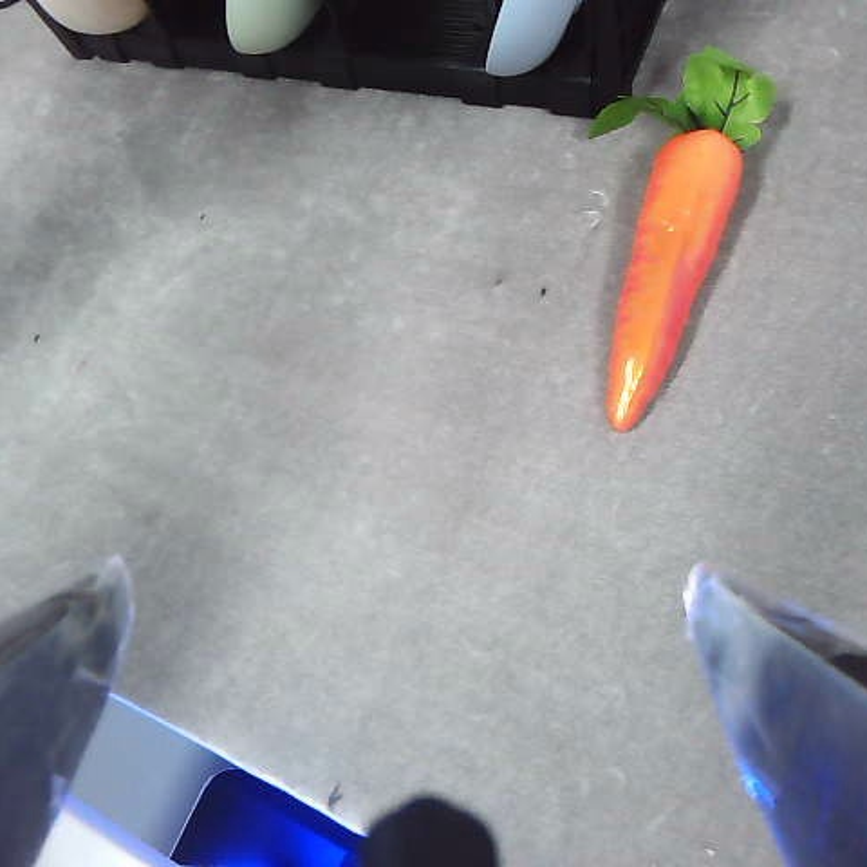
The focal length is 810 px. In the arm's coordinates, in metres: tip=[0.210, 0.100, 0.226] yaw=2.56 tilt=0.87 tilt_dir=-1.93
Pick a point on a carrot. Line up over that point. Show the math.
Carrot: pixel (719, 109)
Going straight down, the gripper lands at: (546, 740)
Gap right in the picture: about 0.099 m
Gap up in the picture: about 0.268 m
Picture right, in the arm's axes = (cos(yaw), sin(yaw)) = (cos(2.56), sin(2.56)) = (-0.836, 0.549)
Picture up, in the arm's axes = (-sin(yaw), cos(yaw)) = (-0.549, -0.836)
Move = gap right * picture right + gap up * picture up = 0.099 * (-0.836, 0.549) + 0.268 * (-0.549, -0.836) = (-0.230, -0.170) m
Target = tip + move = (0.210, 0.100) + (-0.230, -0.170) = (-0.020, -0.070) m
Distance to move = sqrt((-0.230)^2 + (-0.170)^2) = 0.286 m
Lined up before the move (within 0.02 m)? 0.286 >= 0.02, so no
